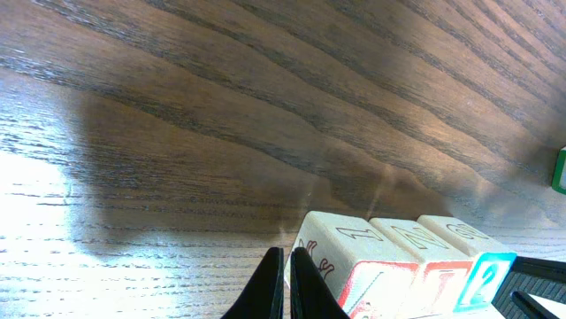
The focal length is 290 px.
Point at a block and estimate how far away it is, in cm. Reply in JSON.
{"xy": [366, 268], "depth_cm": 8.6}
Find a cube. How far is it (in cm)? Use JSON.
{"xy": [445, 265], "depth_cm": 10.3}
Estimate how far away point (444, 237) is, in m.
0.123
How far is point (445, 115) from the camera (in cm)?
12.1
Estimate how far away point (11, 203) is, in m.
0.069
